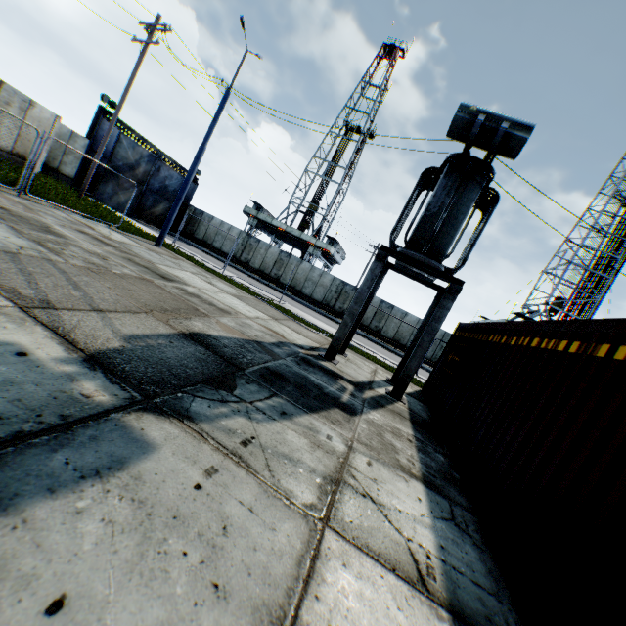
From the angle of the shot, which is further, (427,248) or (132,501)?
(427,248)

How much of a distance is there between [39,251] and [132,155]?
953 inches

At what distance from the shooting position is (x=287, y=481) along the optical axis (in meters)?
2.91

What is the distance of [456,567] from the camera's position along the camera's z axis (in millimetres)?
2918

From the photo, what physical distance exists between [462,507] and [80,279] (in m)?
6.91

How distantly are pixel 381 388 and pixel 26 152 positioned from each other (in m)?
21.3

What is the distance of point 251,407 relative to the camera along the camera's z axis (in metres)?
3.98

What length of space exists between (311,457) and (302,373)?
3.05 metres

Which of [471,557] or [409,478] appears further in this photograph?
[409,478]

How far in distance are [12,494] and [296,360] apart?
577 centimetres

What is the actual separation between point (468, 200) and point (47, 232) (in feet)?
34.1

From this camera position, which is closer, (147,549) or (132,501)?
(147,549)

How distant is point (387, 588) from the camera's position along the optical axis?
7.57 feet

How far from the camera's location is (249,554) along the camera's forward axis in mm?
2027

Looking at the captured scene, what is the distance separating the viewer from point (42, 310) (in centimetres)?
373

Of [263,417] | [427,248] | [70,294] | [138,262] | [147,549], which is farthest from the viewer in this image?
[138,262]

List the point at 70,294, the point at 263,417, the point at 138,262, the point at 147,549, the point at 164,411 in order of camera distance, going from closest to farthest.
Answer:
the point at 147,549
the point at 164,411
the point at 263,417
the point at 70,294
the point at 138,262

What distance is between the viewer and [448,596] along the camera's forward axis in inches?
99.5

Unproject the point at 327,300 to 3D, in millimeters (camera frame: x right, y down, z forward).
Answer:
(1345, -1160, 29688)

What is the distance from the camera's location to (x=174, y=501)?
6.98ft

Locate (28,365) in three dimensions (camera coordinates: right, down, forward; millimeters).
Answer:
(-2459, 453, 2709)

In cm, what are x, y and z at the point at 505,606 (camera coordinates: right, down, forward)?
(168, 257, 273)

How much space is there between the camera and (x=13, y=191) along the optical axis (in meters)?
11.4
